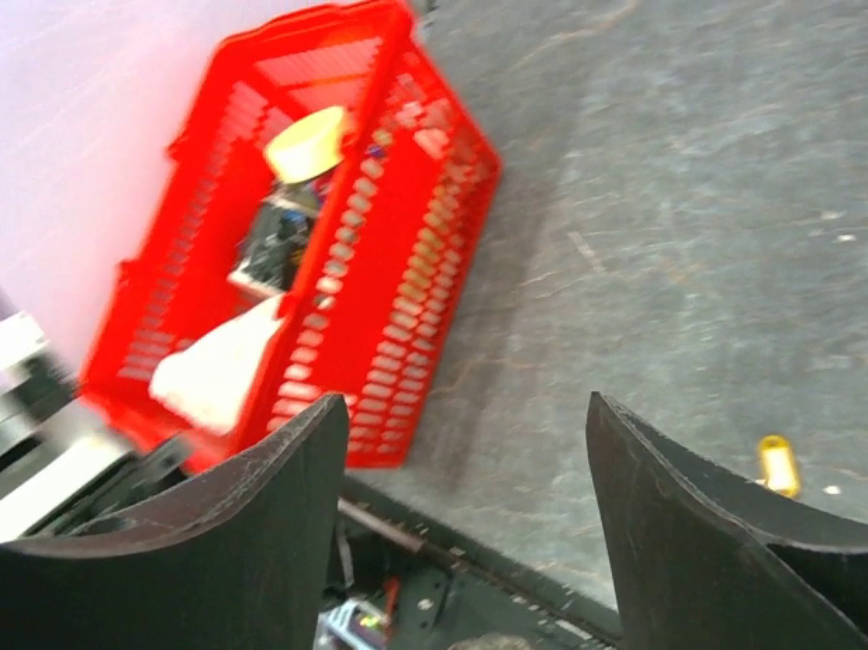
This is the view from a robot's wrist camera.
Ignoring left-right and up-down, how far ahead of the fingers along the gripper's pointing direction is the tag, in cm? Leave out the unit.
6
How far should the hand move laterally to line up with the tag, in cm? Leave out the unit. Positive means right.
-17
